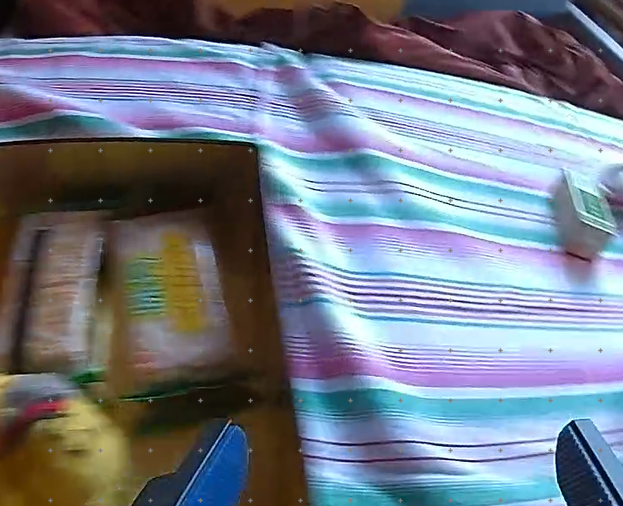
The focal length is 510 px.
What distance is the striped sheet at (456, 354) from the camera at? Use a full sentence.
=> Along the camera's viewing axis, the striped sheet at (456, 354) is 25.0 centimeters out.
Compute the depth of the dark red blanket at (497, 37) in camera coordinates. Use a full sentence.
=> The camera is separated from the dark red blanket at (497, 37) by 61.4 centimeters.
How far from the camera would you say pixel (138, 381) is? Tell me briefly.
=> The camera sees pixel (138, 381) at a depth of 19.6 centimeters.
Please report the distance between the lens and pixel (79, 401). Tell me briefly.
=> The image puts pixel (79, 401) at a depth of 15.4 centimeters.
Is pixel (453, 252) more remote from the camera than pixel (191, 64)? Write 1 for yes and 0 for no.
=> 0
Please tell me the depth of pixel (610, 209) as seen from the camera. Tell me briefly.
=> The distance between the lens and pixel (610, 209) is 39.2 centimeters.
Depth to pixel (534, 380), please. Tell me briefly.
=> The distance between the lens and pixel (534, 380) is 24.7 centimeters.
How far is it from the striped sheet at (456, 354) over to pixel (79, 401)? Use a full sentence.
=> The striped sheet at (456, 354) and pixel (79, 401) sit about 18.0 centimeters from each other.
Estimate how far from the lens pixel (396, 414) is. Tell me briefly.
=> Pixel (396, 414) appears at a camera distance of 21.7 centimeters.
